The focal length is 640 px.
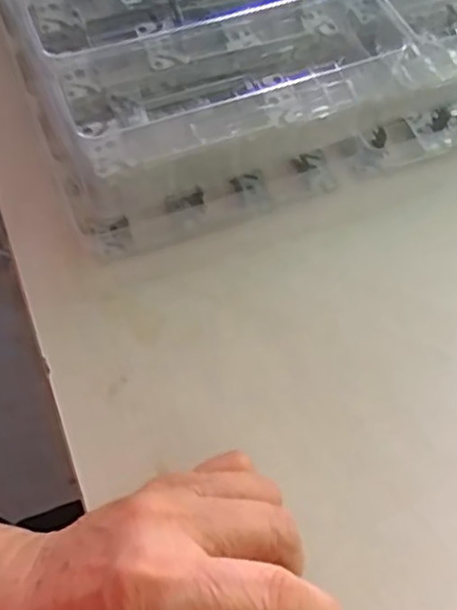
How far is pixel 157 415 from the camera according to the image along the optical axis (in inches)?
12.71

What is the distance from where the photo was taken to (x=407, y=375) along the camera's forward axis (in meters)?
0.333

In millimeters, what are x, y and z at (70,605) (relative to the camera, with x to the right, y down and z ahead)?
(-55, 105, 233)

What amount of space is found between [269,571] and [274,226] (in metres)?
0.200

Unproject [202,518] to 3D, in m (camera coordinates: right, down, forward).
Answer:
(-0.009, 0.081, 0.248)

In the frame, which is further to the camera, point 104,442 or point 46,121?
point 46,121

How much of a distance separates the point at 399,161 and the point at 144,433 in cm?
22.0

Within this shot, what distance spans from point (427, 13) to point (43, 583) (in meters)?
0.348

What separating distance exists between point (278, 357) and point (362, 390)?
1.86 inches

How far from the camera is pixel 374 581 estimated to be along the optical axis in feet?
0.933

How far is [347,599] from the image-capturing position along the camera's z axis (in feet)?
0.918

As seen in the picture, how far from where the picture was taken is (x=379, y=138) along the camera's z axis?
37.7 centimetres

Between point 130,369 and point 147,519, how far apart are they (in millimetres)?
107

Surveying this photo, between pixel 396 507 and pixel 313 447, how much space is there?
0.048 metres

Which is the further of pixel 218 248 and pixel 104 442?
pixel 218 248

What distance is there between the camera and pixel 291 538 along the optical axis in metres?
0.247

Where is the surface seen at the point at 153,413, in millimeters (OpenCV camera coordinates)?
(-36, 54, 324)

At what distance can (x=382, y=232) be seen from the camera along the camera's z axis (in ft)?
1.218

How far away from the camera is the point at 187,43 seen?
319 mm

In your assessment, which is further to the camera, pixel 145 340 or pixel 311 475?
pixel 145 340

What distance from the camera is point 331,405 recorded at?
32.4 centimetres
